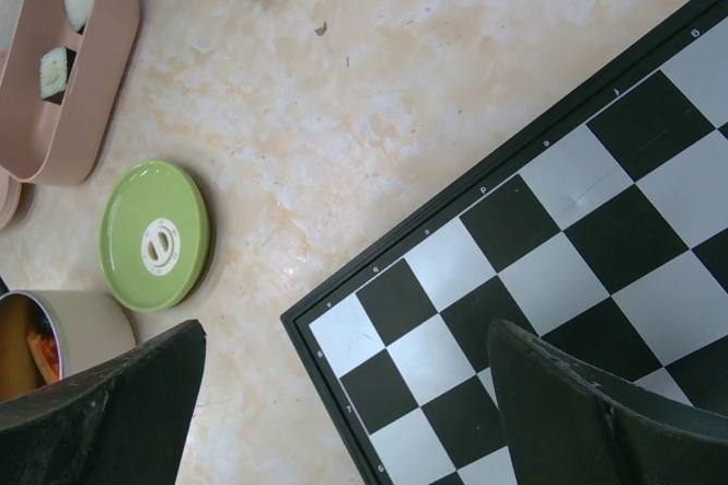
Which horizontal direction in the frame should the gripper slide to get away from the green round lid?
=> right
relative to the camera, is the black-and-white chessboard at <623, 234> farther or closer than the green round lid?
=> closer
Which horizontal direction does the green round lid take toward the black-and-white chessboard at <623, 234> in this image, right or left?
=> right
